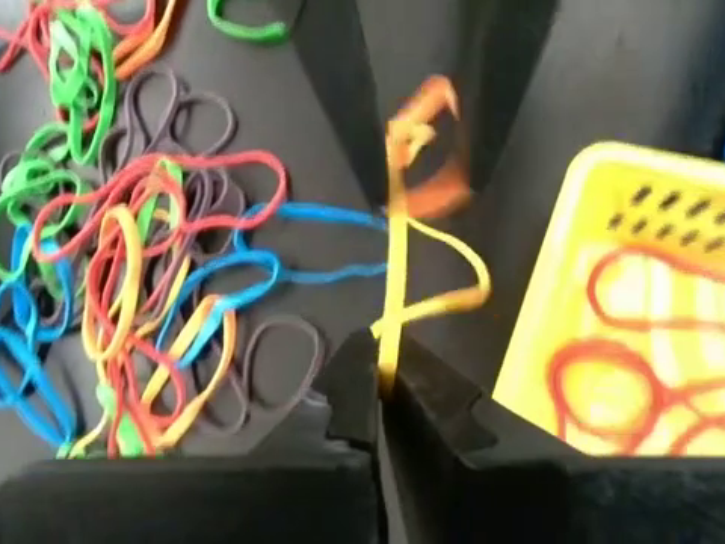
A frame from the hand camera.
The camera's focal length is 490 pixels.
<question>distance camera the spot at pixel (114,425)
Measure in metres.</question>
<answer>0.224</answer>
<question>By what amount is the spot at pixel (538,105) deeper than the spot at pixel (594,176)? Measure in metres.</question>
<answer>0.057</answer>
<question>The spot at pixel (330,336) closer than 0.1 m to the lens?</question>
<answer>No</answer>
